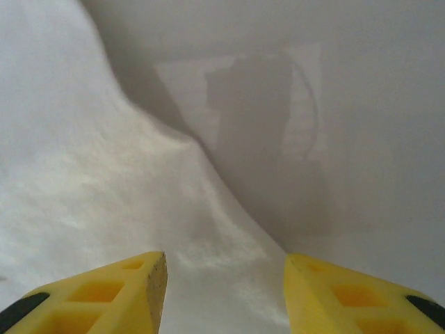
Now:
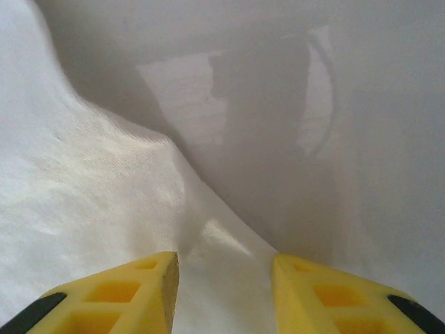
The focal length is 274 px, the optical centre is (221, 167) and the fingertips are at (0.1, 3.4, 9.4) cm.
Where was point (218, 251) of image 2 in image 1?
[231, 247]
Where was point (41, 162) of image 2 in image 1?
[81, 158]
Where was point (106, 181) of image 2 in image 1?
[133, 178]
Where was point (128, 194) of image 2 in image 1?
[152, 191]
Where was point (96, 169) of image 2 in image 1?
[127, 166]
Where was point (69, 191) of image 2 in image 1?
[99, 186]
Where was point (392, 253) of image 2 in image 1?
[383, 251]
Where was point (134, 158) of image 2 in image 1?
[162, 157]
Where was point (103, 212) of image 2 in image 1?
[127, 207]
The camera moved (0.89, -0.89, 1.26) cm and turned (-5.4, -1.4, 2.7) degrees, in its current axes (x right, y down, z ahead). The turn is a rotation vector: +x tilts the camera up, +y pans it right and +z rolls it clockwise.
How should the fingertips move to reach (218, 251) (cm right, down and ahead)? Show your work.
Same point in image 1: (231, 247)
Lens distortion: small
Corrected for the turn = (231, 247) rotated by (5.4, 1.4, -2.7) degrees = (240, 219)
Shift in y = 219 - 251 = -32 px
Pixels from centre = 219 - 167 = 52 px
Depth = (focal length * move down - pixels from centre * move ahead) / shift = (274 * (-0.89) - 52 * 1.26) / (-32) = (-243.86 - 65.52) / (-32) = -309.38 / (-32) = 9.7 cm
Right of the camera = (x - centre x) * depth / focal length = (218 - 221) * 9.7 / 274 = -0.1 cm
Down from the camera = (y - centre y) * depth / focal length = (251 - 167) * 9.7 / 274 = 3.0 cm
Offset = (right, down, depth) - fingertips = (-0.1, 3.0, 9.7) - (0.1, 3.4, 9.4) = (-0.2, -0.4, 0.3) cm
Between the fingers? yes
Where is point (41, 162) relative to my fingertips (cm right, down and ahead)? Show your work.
Same point in image 1: (81, 158)
Lens distortion: small
Corrected for the turn = (81, 158) rotated by (5.4, 1.4, -2.7) degrees = (88, 139)
Shift in x = 88 - 41 = 47 px
Pixels from centre = 88 - 221 = -133 px
Depth = (focal length * move right - pixels from centre * move ahead) / shift = (274 * 0.89 - (-133) * 1.26) / 47 = (243.86 - (-167.58)) / 47 = 411.44 / 47 = 8.8 cm
Right of the camera = (x - centre x) * depth / focal length = (41 - 221) * 8.8 / 274 = -5.8 cm
Down from the camera = (y - centre y) * depth / focal length = (162 - 167) * 8.8 / 274 = -0.2 cm
Offset = (right, down, depth) - fingertips = (-5.8, -0.2, 8.8) - (0.1, 3.4, 9.4) = (-5.9, -3.6, -0.6) cm
Between the fingers? no
